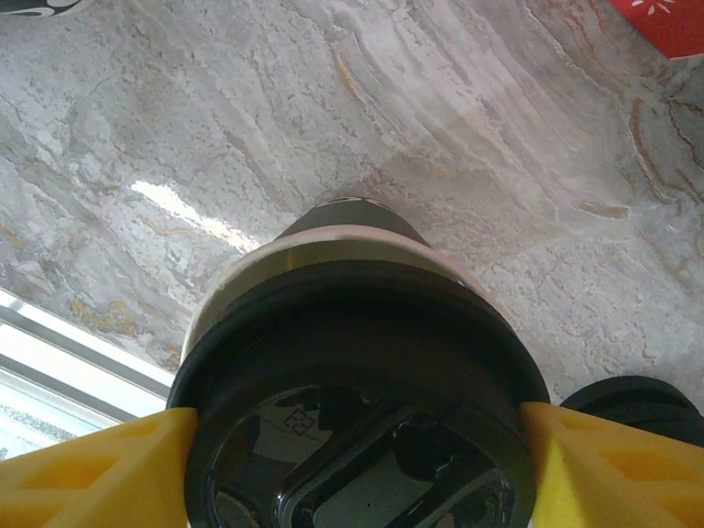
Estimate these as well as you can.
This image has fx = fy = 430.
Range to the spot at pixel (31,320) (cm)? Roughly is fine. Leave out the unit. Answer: 23
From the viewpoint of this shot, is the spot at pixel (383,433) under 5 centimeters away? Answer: nope
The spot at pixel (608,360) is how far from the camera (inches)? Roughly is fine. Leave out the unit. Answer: 9
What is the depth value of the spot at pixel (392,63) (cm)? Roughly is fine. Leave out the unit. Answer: 18
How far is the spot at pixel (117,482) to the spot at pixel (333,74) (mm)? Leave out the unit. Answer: 171
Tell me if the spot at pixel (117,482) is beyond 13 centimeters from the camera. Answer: nope
